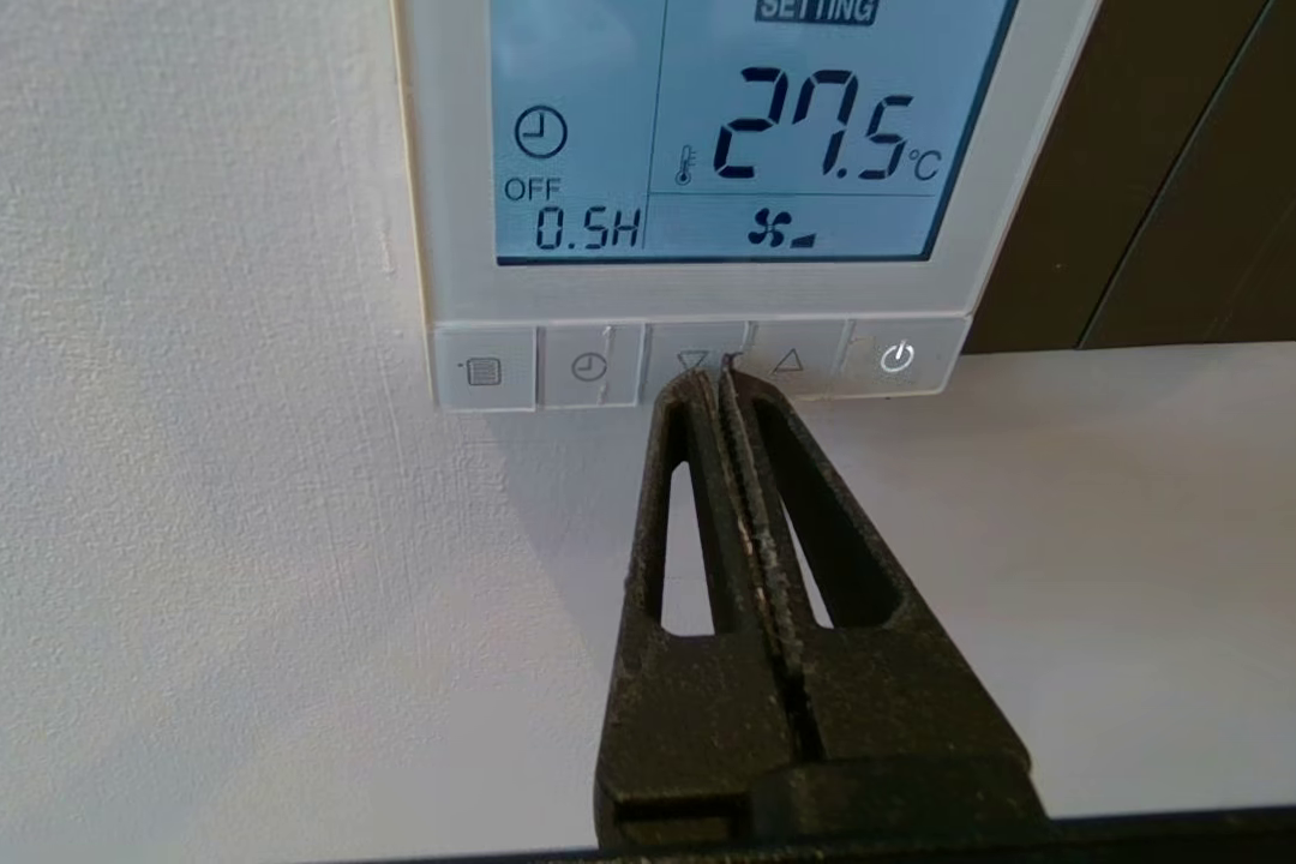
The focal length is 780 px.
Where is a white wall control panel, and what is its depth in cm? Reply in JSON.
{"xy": [448, 180], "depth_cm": 10.1}
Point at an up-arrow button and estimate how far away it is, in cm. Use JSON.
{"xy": [790, 361], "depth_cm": 12.3}
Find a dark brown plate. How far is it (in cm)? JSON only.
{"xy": [1168, 180], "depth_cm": 12.4}
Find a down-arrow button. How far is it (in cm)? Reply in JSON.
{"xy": [691, 361], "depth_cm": 12.0}
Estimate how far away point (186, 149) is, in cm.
10.9
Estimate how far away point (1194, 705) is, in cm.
25.4
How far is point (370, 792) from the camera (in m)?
0.212
